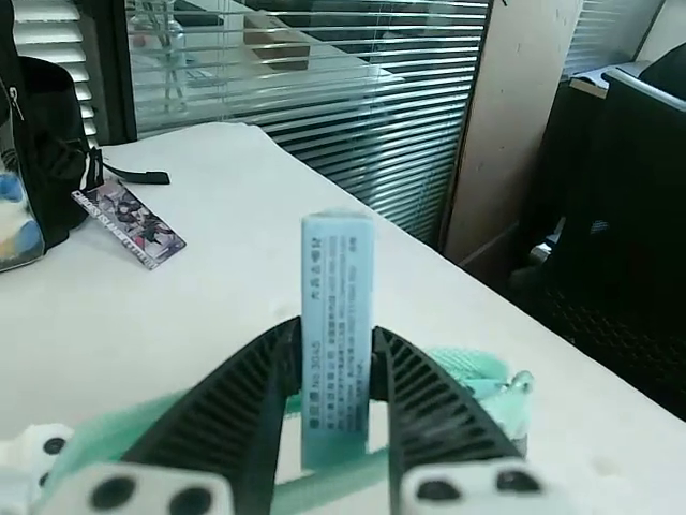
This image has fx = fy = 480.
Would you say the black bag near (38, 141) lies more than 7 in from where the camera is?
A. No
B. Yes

B. Yes

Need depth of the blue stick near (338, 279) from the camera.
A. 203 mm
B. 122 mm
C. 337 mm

B. 122 mm

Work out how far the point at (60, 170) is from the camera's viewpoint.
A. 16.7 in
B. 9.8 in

A. 16.7 in

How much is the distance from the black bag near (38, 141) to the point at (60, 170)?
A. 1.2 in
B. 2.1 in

A. 1.2 in

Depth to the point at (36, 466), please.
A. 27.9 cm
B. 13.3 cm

B. 13.3 cm

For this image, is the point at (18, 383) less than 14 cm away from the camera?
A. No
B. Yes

A. No

